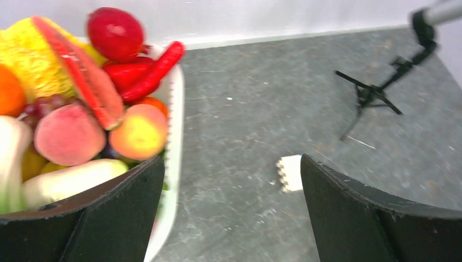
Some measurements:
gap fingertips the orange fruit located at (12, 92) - 314 millimetres
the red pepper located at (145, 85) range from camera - 340 millimetres
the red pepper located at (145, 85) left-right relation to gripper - left
